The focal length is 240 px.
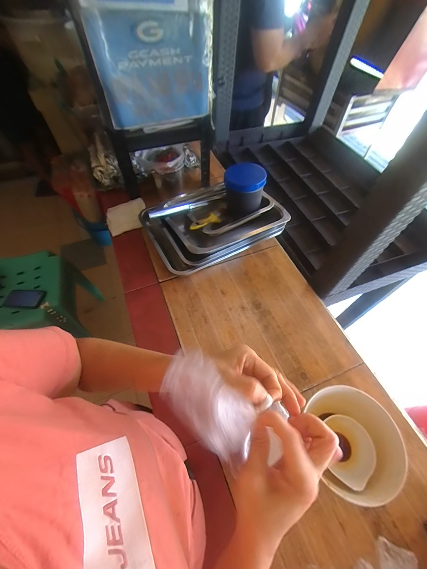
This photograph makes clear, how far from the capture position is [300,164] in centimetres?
107.7

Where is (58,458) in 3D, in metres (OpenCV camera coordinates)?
(-0.122, 0.137, 0.187)

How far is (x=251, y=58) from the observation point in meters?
0.946

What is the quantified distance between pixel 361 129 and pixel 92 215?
1676mm

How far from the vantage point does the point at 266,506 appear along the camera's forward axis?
216 millimetres

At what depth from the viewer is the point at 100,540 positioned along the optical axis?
17.8 cm

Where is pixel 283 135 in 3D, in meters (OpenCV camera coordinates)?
(0.348, -0.740, 1.178)

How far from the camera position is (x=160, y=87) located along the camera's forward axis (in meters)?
0.588

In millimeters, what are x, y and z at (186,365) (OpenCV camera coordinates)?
(-28, 85, 247)

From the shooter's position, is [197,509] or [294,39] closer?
[197,509]

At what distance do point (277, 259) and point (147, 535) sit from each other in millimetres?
660

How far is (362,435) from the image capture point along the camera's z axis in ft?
1.435

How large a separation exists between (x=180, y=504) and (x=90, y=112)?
942mm

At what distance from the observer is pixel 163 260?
69.9cm

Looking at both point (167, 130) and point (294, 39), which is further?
point (294, 39)

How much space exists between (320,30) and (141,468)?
149.9 cm

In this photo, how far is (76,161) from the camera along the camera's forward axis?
1.228m

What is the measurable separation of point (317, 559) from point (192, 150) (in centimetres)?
116.6

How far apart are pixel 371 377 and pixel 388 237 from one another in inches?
12.39

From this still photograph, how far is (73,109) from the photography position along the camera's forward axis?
664 millimetres

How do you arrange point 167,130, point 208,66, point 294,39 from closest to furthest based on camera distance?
point 208,66
point 167,130
point 294,39

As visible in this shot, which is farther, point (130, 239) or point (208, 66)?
point (130, 239)

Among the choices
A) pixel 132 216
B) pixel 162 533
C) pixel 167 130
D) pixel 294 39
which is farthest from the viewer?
pixel 294 39
